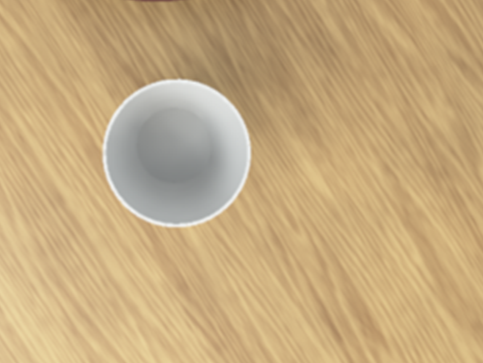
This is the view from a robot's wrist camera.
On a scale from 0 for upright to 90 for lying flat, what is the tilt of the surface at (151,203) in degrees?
Approximately 8°.
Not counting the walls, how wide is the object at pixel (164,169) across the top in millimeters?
Approximately 66 millimetres.
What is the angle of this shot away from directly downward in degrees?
Approximately 9°.
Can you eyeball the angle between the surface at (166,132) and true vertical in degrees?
Approximately 90°.
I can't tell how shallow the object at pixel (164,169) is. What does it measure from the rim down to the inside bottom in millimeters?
Approximately 73 millimetres.
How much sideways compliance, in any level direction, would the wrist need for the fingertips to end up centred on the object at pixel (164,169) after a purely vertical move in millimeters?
Approximately 34 millimetres.
